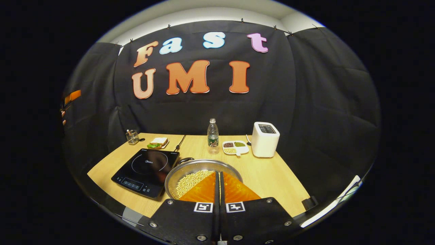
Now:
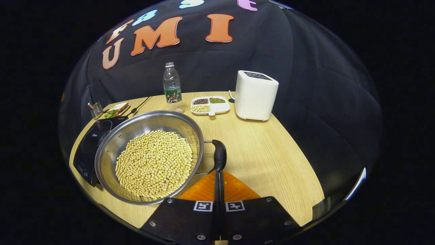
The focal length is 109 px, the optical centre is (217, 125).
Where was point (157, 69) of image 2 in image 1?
[191, 112]
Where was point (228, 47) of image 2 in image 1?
[246, 97]
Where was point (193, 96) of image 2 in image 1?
[221, 139]
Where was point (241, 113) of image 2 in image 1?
[256, 153]
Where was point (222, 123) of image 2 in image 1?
[244, 160]
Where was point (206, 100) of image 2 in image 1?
[232, 144]
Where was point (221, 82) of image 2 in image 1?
[240, 127]
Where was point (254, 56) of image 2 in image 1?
[265, 104]
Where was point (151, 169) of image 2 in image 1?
hidden
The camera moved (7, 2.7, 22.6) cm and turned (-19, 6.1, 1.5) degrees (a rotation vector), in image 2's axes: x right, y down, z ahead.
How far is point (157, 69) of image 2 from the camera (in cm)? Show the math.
Match in image 1: (191, 112)
Lens distortion: too large to triangulate
Estimated depth ≈ 51.4 cm
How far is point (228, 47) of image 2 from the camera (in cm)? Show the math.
Match in image 1: (246, 97)
Lens distortion: too large to triangulate
Estimated depth ≈ 49.5 cm
